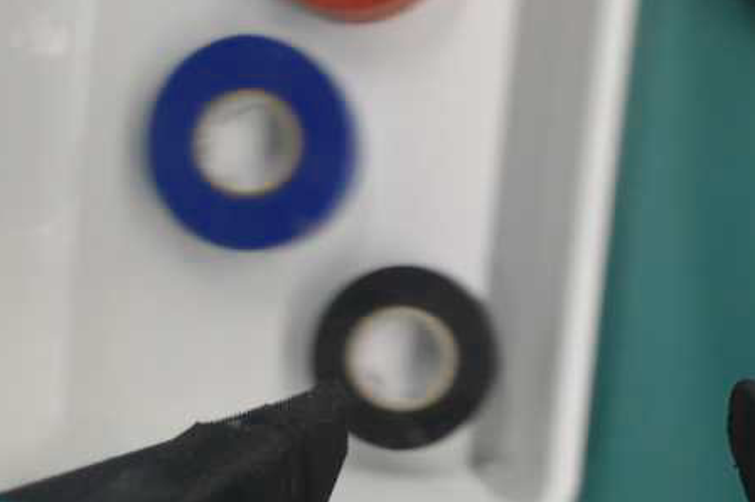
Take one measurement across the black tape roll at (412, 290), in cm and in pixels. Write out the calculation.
Real span ~ 6.3 cm
Opposite edges: (360, 278), (452, 428)
Span in the image = sqrt((452 - 360)**2 + (428 - 278)**2) = 176 px
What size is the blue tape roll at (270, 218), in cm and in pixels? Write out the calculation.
Real span ~ 7.3 cm
Opposite edges: (175, 70), (323, 218)
Span in the image = sqrt((323 - 175)**2 + (218 - 70)**2) = 209 px
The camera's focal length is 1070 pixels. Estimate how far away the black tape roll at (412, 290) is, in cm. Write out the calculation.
Distance from the camera = focal length * real span / span in the image = 1070 * 6.3 / 176 = 38.3 cm
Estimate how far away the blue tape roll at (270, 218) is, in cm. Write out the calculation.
Distance from the camera = focal length * real span / span in the image = 1070 * 7.3 / 209 = 37.4 cm
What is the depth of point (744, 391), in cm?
15.8
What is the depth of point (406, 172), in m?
0.394
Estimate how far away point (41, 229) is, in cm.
39.3
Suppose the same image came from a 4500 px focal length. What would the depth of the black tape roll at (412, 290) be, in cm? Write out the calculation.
Distance from the camera = focal length * real span / span in the image = 4500 * 6.3 / 176 = 161.1 cm
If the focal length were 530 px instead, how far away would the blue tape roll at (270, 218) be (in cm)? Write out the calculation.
Distance from the camera = focal length * real span / span in the image = 530 * 7.3 / 209 = 18.5 cm
